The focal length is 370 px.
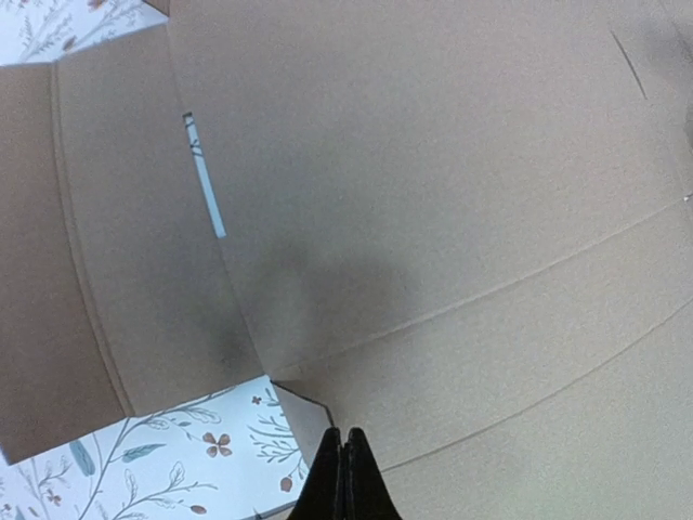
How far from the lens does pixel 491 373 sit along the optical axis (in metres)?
0.148

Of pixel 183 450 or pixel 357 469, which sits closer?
pixel 357 469

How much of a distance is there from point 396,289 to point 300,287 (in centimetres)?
3.9

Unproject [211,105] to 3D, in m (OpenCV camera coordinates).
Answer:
(-0.059, -0.067, 0.150)

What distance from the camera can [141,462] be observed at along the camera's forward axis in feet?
0.467

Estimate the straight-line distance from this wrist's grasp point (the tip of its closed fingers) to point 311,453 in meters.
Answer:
0.063

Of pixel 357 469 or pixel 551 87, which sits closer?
pixel 357 469

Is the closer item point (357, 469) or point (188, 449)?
point (357, 469)

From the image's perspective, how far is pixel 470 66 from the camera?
0.510 ft

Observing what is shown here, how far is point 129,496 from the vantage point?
0.141 metres

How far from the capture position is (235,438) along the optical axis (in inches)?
5.71

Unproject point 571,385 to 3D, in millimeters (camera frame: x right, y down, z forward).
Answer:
(110, 63, 148)

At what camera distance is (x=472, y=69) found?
155 mm

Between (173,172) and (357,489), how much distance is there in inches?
5.51

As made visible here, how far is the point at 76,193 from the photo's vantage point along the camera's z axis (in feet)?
0.474

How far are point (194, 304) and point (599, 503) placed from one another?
241 millimetres

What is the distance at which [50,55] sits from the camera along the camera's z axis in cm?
15.1

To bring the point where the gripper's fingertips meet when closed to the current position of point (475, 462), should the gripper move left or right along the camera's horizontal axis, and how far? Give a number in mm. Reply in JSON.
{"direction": "right", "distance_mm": 61}

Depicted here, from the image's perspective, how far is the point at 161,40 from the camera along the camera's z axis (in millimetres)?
153

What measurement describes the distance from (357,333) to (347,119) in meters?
0.089

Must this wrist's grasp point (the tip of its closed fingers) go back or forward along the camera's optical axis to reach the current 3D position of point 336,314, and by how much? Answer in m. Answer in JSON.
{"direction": "forward", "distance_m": 0.054}

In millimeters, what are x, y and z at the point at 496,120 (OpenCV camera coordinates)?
(71, -62, 154)

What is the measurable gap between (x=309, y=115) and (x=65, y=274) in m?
0.135

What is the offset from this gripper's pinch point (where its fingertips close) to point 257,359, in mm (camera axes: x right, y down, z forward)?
(-36, -10, 52)

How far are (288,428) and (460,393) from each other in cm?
7.6
